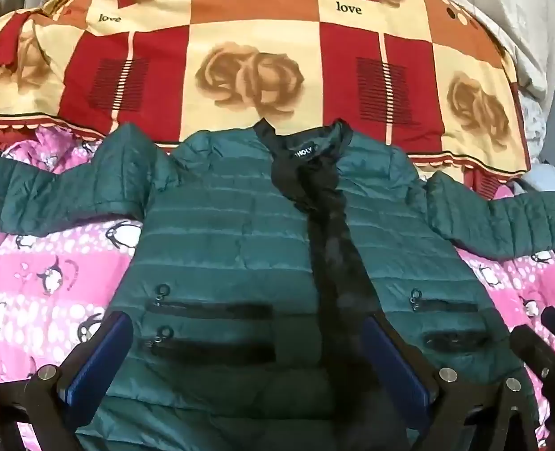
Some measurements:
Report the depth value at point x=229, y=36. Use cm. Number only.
45.4
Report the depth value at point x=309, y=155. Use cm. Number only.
47.7
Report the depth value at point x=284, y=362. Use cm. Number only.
20.0
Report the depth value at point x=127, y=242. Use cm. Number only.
30.4
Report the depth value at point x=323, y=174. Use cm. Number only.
46.1
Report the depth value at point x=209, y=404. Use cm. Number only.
16.9
